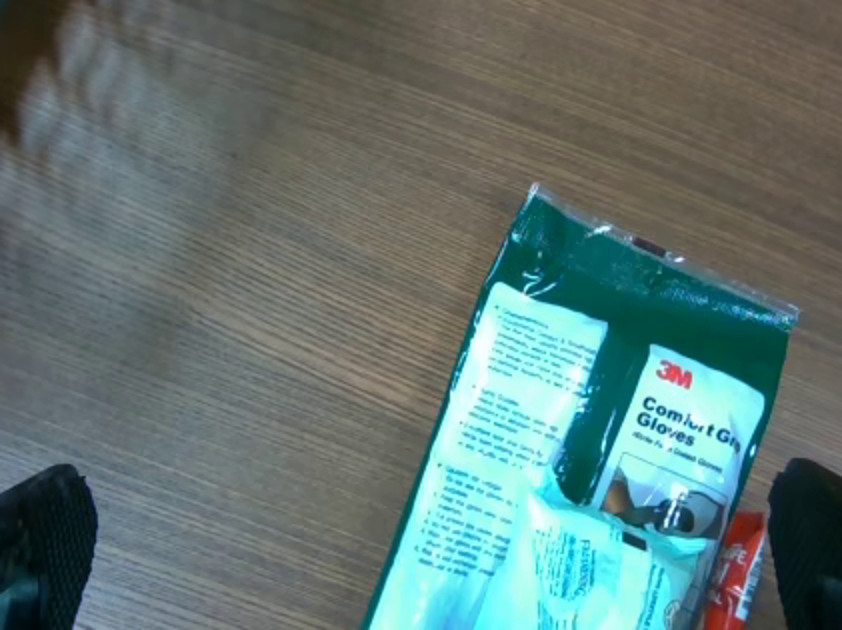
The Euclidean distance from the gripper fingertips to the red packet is 8.4 inches.
